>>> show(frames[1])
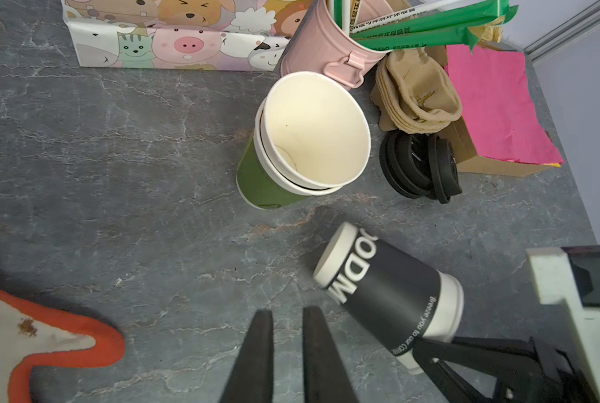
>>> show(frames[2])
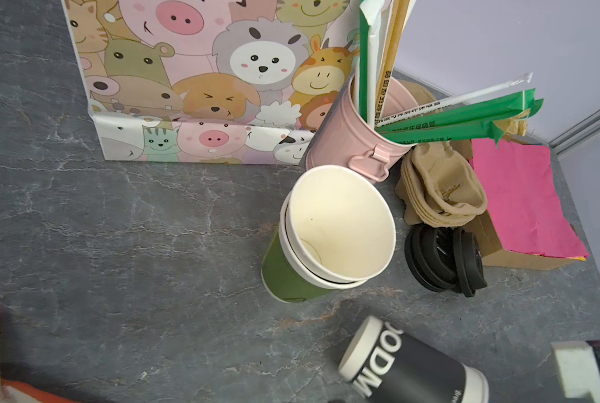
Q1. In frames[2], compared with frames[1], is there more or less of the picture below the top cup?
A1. Less

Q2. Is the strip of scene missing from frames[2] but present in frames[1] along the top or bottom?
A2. Bottom

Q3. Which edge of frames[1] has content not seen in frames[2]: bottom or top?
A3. Bottom

